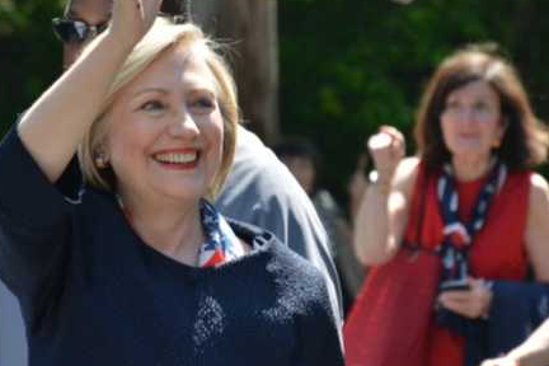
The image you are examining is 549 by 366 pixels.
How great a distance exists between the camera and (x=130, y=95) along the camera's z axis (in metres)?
5.80

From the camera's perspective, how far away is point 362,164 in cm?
2072

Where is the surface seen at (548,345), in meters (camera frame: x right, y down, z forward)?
(0.84, 0.50, 10.57)

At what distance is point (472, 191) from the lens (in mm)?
12084

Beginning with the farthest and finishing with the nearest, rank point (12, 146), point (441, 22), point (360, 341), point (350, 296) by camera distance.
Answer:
point (441, 22) > point (350, 296) > point (360, 341) > point (12, 146)

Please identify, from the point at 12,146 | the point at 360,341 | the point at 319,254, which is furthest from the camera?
the point at 360,341

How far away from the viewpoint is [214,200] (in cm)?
647

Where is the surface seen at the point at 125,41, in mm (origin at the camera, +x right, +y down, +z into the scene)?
(-234, -222, 5421)

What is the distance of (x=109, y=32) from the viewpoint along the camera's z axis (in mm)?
5413

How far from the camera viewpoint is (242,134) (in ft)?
22.9

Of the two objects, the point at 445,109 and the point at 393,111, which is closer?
the point at 445,109

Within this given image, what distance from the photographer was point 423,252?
11.9m

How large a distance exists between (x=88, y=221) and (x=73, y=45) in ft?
2.93

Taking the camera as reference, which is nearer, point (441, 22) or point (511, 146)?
point (511, 146)

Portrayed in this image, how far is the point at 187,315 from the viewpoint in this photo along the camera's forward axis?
5655 mm

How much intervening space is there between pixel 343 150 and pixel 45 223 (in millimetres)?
21005

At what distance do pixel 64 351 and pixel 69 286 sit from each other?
0.41ft

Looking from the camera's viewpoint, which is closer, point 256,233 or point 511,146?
point 256,233

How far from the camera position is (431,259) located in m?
11.8

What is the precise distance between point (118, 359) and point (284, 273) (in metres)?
0.42

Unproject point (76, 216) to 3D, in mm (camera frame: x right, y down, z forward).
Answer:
(-330, 56, 5767)

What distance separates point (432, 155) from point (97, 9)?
5.74 m

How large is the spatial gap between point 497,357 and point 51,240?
600 cm
